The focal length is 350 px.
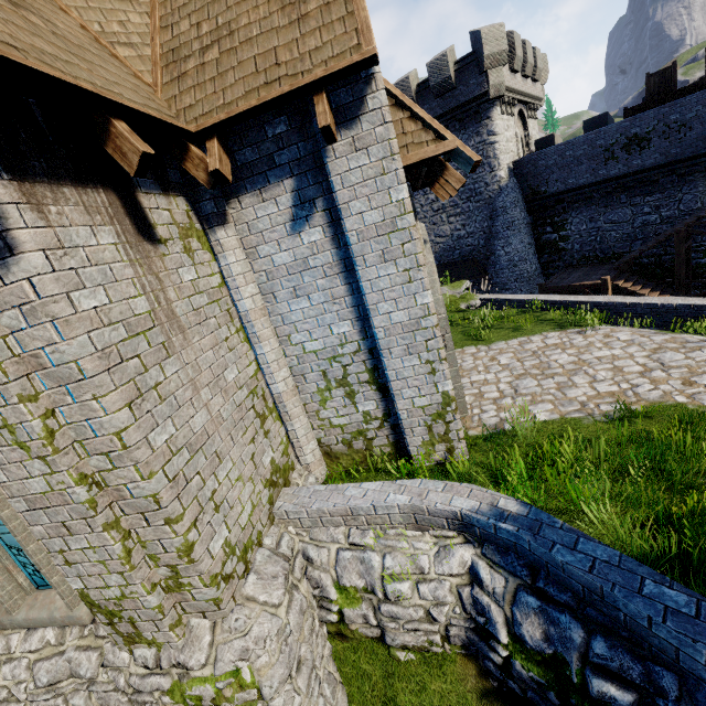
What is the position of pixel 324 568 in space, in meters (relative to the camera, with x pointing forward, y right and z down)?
(4.96, -0.40, 3.03)

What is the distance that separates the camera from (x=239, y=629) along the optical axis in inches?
158

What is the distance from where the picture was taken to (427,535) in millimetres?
4656

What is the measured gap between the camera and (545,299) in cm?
1303

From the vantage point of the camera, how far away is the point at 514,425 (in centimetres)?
647

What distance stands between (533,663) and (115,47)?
30.1ft

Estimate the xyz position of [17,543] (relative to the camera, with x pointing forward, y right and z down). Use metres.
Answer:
(4.41, -4.20, 2.38)

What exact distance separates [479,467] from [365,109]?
218 inches

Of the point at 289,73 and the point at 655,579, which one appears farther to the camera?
the point at 289,73

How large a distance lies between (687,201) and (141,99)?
24.2 m

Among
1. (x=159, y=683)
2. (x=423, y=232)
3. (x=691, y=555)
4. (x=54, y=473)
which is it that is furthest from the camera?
(x=423, y=232)

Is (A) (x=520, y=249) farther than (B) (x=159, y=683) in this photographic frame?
Yes

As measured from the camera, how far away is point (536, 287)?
23.1 metres

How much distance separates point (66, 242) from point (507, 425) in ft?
22.8

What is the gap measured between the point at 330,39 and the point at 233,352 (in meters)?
4.24

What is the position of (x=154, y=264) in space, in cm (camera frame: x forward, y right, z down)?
(419, -235, -105)

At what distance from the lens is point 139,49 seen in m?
5.11

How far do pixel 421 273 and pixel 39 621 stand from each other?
675 centimetres

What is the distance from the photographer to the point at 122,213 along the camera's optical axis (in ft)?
12.8

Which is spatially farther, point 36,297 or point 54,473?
point 54,473

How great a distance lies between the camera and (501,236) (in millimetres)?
22750

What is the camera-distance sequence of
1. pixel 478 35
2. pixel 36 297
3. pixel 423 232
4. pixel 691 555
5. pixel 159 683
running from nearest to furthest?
pixel 36 297, pixel 691 555, pixel 159 683, pixel 423 232, pixel 478 35

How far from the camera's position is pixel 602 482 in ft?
16.0
